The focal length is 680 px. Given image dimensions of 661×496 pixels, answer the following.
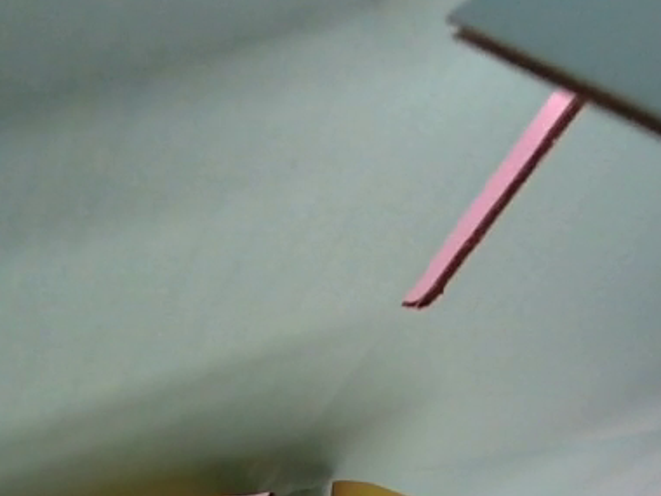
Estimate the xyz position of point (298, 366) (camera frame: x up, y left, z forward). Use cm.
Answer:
(-1.4, 0.4, 8.0)

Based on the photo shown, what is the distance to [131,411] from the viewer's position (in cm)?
7.1

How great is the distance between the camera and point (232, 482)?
0.086 meters

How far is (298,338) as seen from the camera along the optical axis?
0.254 ft

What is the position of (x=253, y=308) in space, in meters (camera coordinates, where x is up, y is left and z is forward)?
(-0.006, 0.008, 0.071)

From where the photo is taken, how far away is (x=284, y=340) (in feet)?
0.251

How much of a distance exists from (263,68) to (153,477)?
51 millimetres

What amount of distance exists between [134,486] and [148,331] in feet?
0.081

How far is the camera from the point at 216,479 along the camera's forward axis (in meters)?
0.086

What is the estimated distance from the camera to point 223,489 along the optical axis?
83 millimetres

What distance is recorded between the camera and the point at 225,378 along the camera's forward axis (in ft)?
0.247

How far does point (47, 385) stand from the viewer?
64 mm

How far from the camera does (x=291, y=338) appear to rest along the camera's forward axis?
0.077 meters

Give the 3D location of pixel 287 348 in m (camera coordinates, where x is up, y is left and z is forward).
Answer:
(-0.011, 0.005, 0.078)
